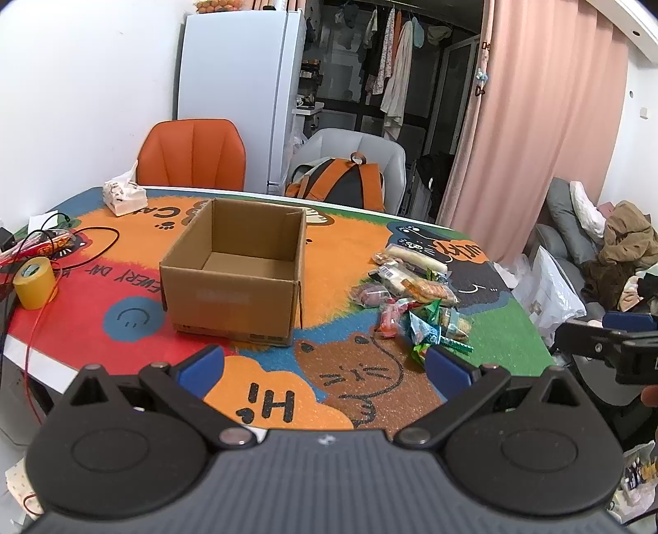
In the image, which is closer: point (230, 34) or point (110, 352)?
point (110, 352)

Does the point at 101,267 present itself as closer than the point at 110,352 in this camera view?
No

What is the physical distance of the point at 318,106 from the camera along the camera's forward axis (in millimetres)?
2986

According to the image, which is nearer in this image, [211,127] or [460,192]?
[211,127]

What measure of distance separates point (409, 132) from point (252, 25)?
8.642 feet

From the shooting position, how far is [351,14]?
205.5cm

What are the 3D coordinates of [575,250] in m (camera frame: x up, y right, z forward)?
(0.161, 1.726, 1.599)

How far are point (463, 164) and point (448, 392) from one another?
1890 mm

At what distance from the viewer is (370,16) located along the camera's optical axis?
2.082 meters

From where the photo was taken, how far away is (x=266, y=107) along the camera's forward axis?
1.193 metres

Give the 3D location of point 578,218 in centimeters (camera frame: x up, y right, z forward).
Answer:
(40.2, 182.7, 164.0)

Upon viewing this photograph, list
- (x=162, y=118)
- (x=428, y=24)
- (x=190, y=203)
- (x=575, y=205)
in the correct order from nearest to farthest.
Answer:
(x=190, y=203) < (x=162, y=118) < (x=575, y=205) < (x=428, y=24)

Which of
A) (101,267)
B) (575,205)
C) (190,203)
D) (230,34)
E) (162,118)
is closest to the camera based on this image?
(101,267)

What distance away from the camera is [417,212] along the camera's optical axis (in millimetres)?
2081

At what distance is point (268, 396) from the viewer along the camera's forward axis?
0.302 meters

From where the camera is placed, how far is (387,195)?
42.74 inches

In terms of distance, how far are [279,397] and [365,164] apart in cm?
98.1

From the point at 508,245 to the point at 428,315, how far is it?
203.1 centimetres

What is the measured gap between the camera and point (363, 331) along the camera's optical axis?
0.412 meters

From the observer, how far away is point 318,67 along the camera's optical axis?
9.119ft

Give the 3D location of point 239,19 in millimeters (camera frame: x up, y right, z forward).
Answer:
(1110, -378, 948)

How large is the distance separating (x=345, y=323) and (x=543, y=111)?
2097 mm

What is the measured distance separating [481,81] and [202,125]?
154.9 cm
